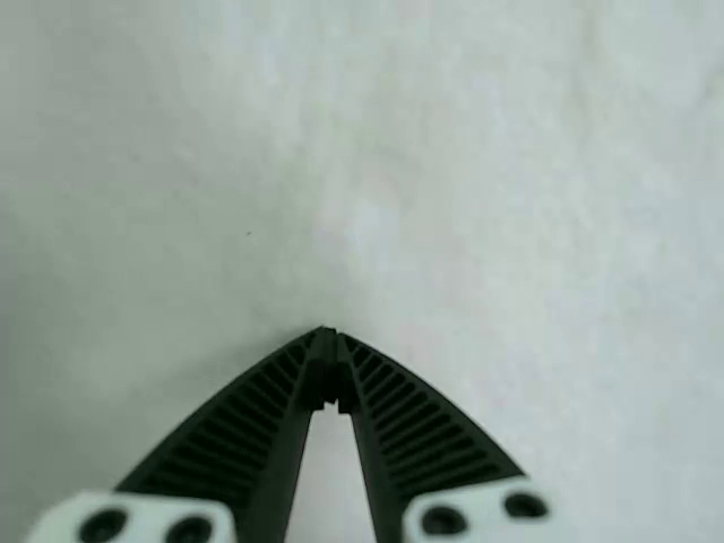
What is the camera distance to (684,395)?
12.2cm

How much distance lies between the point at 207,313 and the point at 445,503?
7.6 cm

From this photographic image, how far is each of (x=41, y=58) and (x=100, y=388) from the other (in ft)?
0.263

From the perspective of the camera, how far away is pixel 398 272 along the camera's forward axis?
0.396ft

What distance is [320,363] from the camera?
11.2 centimetres

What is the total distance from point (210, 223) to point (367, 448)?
6.4 cm

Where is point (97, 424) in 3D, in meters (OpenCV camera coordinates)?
(-0.069, 0.040, 0.134)

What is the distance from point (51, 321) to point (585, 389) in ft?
0.436

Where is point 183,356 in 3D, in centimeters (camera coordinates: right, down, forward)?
(-4.5, 2.1, 12.9)

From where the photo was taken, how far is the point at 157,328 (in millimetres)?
127

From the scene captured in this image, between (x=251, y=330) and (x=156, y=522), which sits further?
(x=251, y=330)

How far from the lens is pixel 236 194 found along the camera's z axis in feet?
0.391

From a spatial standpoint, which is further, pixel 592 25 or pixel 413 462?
pixel 592 25

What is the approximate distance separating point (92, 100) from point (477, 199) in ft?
0.298

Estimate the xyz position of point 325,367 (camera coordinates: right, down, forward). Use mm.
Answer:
(-8, 21, 113)

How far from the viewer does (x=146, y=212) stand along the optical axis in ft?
0.399

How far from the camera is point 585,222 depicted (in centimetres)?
11.6

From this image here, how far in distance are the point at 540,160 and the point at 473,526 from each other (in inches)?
3.05

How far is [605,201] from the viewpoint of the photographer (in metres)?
0.114

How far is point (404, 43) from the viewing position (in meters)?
0.110
